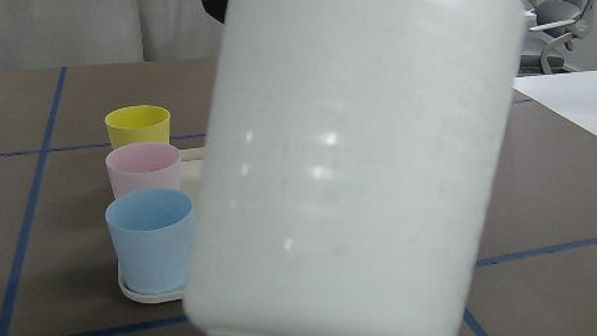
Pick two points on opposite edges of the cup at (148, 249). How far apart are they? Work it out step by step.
Actual size ≈ 9.6 cm
Edges: (148, 190), (148, 294)
Apparent size = 294 - 190 = 104 px
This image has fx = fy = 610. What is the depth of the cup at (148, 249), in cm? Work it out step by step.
Depth = focal length · actual size / apparent size = 610 · 9.6 / 104 = 56.3 cm
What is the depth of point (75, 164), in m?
0.811
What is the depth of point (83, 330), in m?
0.525
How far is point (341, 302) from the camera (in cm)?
12.4
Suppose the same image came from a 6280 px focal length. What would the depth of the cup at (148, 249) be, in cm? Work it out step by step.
Depth = focal length · actual size / apparent size = 6280 · 9.6 / 104 = 579.7 cm
